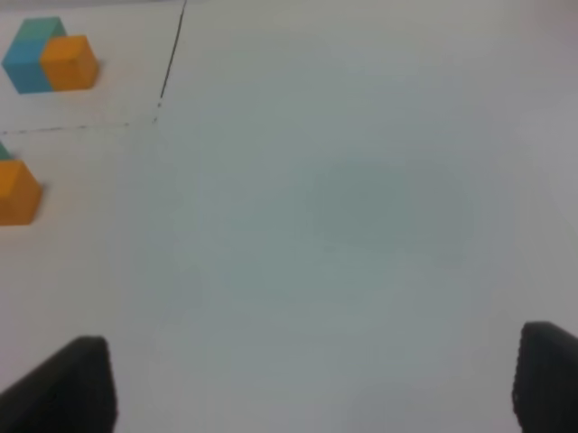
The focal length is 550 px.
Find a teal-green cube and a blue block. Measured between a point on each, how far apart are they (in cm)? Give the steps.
Teal-green cube: pixel (34, 29), depth ≈ 56.2 cm
Blue block: pixel (21, 62), depth ≈ 52.8 cm
Gap across the image ≈ 4.4 cm
Depth gap = 56.2 − 52.8 = 3.4 cm
Distance = √(gap across the image² + depth gap²) = √(4.4² + 3.4²) = 5.6 cm
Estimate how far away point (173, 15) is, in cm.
62.7
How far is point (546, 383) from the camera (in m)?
0.106
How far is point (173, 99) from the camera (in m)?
0.537
